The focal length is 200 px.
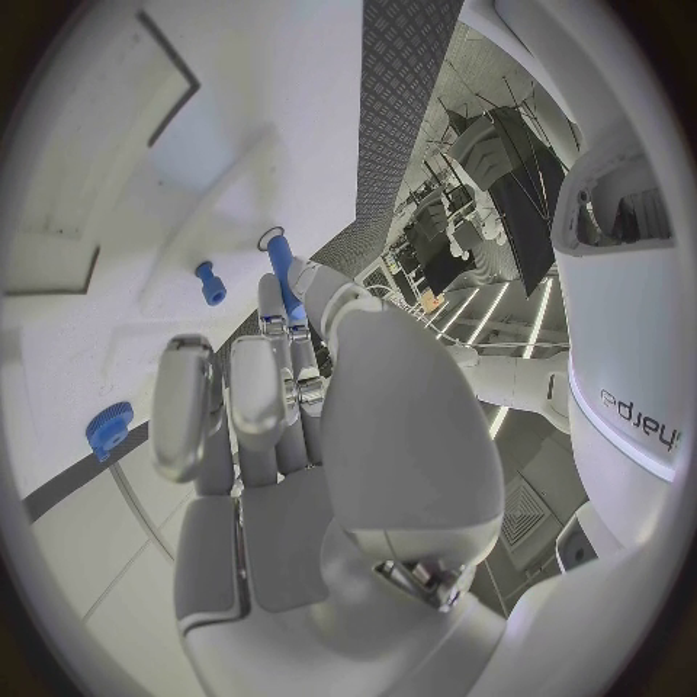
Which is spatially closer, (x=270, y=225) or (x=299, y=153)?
(x=299, y=153)

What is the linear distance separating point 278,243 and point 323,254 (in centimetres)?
14.9

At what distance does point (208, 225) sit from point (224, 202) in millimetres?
14

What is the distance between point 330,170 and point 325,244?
125mm

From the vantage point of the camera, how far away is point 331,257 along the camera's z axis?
30.3cm

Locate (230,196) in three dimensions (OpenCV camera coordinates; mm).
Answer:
(-57, -62, 79)

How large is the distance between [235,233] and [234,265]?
0.030 m

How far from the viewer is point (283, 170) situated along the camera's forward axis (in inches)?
3.65

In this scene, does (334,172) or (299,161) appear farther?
(334,172)

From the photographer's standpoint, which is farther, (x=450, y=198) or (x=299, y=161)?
(x=450, y=198)

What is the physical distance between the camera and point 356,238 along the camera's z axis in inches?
12.02

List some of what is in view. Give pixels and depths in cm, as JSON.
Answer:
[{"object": "short blue peg", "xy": [209, 283], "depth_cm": 9.7}]

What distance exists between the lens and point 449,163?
1607mm

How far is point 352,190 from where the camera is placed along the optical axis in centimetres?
16.7

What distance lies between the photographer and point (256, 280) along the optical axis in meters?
0.179

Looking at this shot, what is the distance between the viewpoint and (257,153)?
0.071 metres

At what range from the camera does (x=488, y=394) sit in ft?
1.149

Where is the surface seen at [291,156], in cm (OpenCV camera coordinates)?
(-2.8, -8.5, 8.7)
